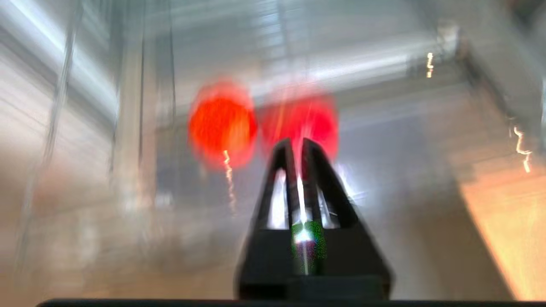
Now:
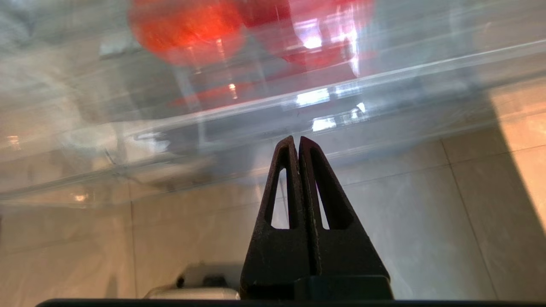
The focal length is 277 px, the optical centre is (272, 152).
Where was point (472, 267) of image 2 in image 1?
out of view
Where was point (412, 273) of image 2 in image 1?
out of view
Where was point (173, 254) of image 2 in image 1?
out of view
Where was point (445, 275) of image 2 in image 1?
out of view
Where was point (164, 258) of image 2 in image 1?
out of view
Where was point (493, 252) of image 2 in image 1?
out of view
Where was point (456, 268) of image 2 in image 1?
out of view
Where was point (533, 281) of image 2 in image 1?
out of view
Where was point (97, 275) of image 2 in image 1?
out of view
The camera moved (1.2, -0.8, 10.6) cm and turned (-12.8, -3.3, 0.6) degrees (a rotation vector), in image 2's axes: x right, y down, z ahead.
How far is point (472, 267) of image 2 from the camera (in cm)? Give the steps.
Match in image 1: out of view, so can't triangulate
Depth ~ 87.7 cm
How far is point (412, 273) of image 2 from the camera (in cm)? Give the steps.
Match in image 1: out of view, so can't triangulate
Depth ~ 90.1 cm
